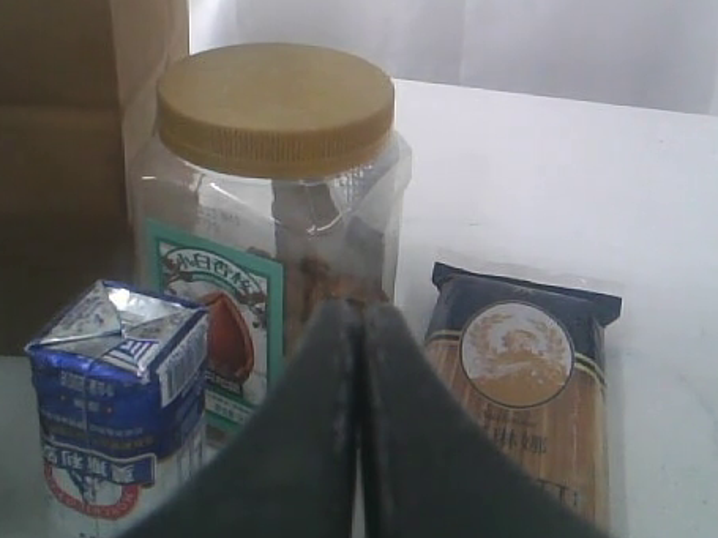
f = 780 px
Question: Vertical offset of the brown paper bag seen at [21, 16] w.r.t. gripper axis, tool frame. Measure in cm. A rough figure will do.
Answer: 2 cm up.

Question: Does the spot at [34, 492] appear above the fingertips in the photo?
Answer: No.

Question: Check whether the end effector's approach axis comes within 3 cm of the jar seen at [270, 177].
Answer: No.

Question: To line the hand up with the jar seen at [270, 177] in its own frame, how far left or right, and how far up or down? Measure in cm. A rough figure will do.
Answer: You'd move 3 cm left and 3 cm down.

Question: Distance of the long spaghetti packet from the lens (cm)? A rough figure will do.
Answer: About 38 cm.

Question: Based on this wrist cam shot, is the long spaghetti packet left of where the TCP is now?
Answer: No.

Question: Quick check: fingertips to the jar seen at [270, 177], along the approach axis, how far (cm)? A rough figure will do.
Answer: It's 15 cm.

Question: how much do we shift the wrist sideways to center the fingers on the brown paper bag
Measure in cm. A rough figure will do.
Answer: My estimate is 12 cm left.

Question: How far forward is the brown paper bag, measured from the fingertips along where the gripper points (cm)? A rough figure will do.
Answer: Looks like 20 cm.

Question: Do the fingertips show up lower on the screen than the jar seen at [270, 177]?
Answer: Yes.

